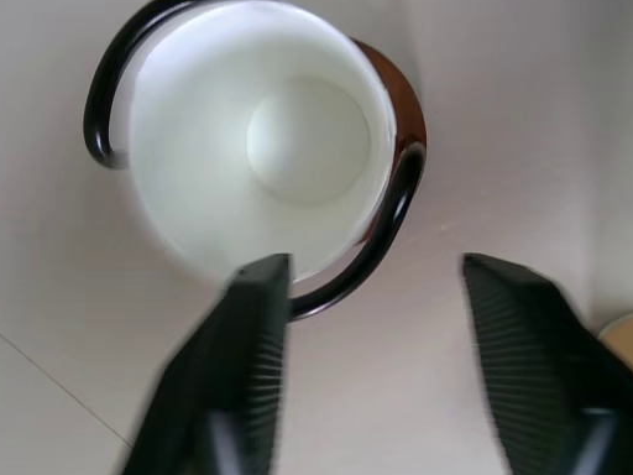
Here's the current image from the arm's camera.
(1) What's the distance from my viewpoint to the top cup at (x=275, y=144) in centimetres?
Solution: 23.3 centimeters
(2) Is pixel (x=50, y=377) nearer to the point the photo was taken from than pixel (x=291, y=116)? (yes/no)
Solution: no
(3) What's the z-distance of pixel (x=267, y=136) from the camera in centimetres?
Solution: 23.2 centimeters
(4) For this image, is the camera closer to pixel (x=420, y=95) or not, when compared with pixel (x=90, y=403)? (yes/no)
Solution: yes
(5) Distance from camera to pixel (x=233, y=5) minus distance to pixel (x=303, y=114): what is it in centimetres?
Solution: -9.5 centimeters
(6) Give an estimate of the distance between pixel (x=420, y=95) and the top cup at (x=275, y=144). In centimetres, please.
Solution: 7.5 centimeters
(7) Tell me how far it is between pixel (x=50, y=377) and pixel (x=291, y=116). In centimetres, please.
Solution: 23.5 centimeters
